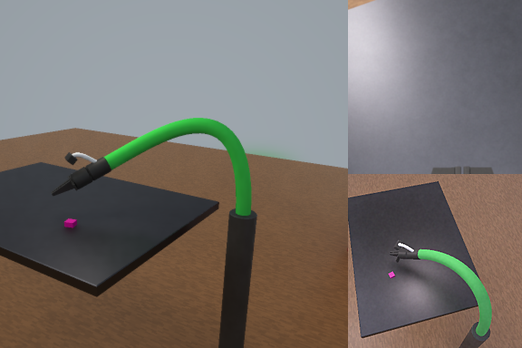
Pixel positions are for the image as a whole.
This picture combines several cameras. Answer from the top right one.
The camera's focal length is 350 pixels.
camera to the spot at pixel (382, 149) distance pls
20.5 cm, roughly.
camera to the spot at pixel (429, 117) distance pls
21.9 cm, roughly.
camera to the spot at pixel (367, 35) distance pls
27.9 cm, roughly.
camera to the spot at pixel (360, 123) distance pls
21.9 cm, roughly.
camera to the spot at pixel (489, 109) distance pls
22.1 cm, roughly.
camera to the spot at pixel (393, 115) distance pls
22.2 cm, roughly.
